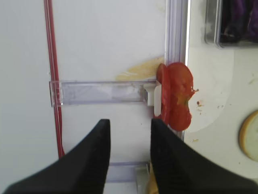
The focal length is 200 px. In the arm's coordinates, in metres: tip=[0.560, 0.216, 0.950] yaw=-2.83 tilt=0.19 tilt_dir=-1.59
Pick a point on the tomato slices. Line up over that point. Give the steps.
Tomato slices: at (175, 94)
Going straight down, the gripper lands at: (121, 83)
Error right in the image ~ 0.067 m
Error up in the image ~ -0.008 m
Image right, in the arm's axes = (cos(yaw), sin(yaw)) = (cos(-2.83), sin(-2.83)) = (-0.952, -0.307)
Image up, in the arm's axes = (-sin(yaw), cos(yaw)) = (0.307, -0.952)
Move = error right * image right + error up * image up = 0.067 * (-0.952, -0.307) + (-0.008) * (0.307, -0.952) = (-0.066, -0.013) m
New position = tip + move = (0.560, 0.216) + (-0.066, -0.013) = (0.494, 0.203) m
Length of the move = sqrt((-0.066)**2 + (-0.013)**2) = 0.067 m
Lined up to begin with (within 0.02 m)? 0.067 >= 0.02, so no
